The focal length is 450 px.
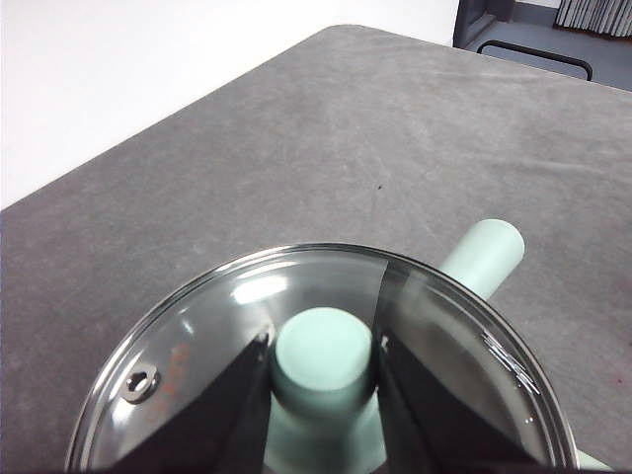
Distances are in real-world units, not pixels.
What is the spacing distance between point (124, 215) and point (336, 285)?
11.87 inches

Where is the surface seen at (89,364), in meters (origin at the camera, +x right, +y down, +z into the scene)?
(-0.165, 0.090, 0.319)

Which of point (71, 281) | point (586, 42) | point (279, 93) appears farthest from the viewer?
point (586, 42)

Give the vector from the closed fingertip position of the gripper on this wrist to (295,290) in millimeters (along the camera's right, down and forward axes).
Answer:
(-13, -5, 80)

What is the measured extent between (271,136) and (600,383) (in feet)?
1.31

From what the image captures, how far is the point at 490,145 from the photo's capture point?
0.52 meters

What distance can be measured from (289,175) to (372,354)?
38.2 centimetres

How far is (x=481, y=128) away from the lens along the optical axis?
544 millimetres

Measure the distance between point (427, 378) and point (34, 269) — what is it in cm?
39.5

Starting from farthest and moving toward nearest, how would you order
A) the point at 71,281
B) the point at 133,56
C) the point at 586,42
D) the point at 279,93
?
the point at 586,42 → the point at 279,93 → the point at 133,56 → the point at 71,281

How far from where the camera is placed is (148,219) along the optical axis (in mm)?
427

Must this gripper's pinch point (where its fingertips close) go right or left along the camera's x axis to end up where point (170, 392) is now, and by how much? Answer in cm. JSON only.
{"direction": "left", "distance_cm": 5.7}

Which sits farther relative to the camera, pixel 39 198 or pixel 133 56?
pixel 133 56

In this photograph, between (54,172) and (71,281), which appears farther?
(54,172)

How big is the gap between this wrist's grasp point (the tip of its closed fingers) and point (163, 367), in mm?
79

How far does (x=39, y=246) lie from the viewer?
402mm

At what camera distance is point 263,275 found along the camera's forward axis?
202 millimetres

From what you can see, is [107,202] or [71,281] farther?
[107,202]

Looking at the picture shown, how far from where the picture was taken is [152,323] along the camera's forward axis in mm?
175

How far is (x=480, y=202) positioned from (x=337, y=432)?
37.3 cm

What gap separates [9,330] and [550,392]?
36.5 centimetres

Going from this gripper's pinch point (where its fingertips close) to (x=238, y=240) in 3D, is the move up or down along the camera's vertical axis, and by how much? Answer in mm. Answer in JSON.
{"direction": "up", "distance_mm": 27}

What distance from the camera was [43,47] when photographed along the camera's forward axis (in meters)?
0.41

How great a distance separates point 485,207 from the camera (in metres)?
0.44

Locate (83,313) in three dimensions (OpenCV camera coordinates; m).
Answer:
(-0.186, 0.059, 0.350)

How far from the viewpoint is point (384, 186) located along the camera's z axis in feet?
1.52

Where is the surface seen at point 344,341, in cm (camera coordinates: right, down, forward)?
(0.6, 2.8, 12.2)
